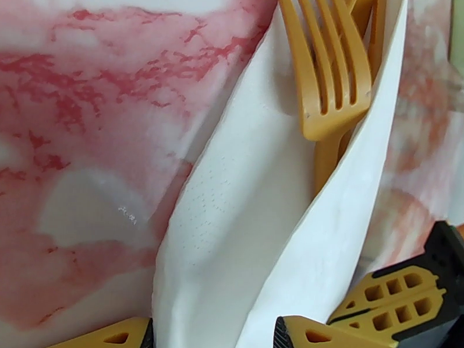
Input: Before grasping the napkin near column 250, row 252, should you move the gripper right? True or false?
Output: true
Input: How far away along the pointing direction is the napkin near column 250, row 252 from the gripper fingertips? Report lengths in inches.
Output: 1.0 in
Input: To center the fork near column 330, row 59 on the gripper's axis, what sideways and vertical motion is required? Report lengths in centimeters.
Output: right 3.8 cm, up 5.5 cm
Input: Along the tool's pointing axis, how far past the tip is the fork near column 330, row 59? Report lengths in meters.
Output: 0.039 m
